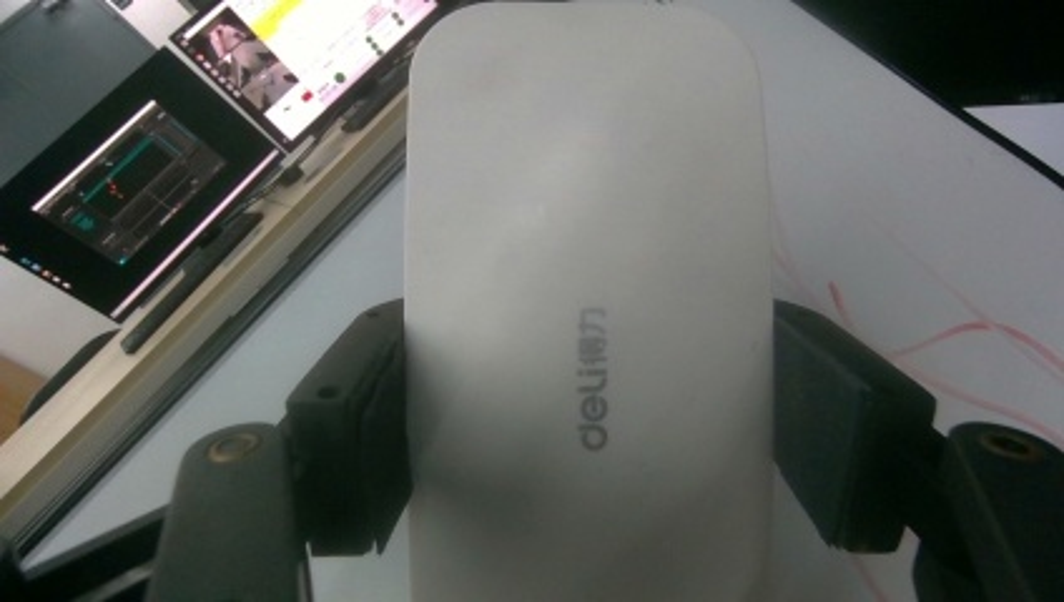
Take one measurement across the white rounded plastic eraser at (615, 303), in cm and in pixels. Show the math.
Actual size ≈ 6.0 cm
Opposite edges: (407, 303), (769, 303)
Size in pixels = 769 - 407 = 362 px
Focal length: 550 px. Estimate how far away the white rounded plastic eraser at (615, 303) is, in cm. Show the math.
Distance = focal length · actual size / size in pixels = 550 · 6.0 / 362 = 9.1 cm
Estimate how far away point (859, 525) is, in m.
0.071
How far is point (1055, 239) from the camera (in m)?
0.143
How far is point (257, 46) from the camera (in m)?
1.347
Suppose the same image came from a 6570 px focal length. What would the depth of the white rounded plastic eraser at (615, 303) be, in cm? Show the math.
Distance = focal length · actual size / size in pixels = 6570 · 6.0 / 362 = 108.9 cm
